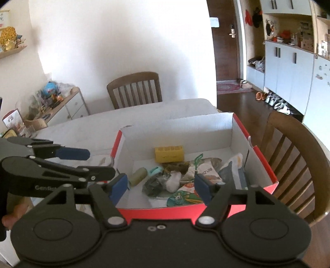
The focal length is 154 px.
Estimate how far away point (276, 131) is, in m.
1.458
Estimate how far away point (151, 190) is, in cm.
31.5
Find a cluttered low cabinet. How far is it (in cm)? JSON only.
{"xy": [61, 104], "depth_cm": 103.2}
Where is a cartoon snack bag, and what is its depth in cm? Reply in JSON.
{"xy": [183, 197], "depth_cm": 24.4}
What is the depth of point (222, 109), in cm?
202.7
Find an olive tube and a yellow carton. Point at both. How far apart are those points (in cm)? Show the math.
Olive tube: pixel (137, 176), depth ≈ 35.3 cm
Yellow carton: pixel (169, 156), depth ≈ 36.7 cm
Gap in the image plane ≈ 8.7 cm
Depth gap = 36.7 − 35.3 = 1.4 cm
Total distance = √(gap in the image plane² + depth gap²) = √(8.7² + 1.4²) = 8.8 cm
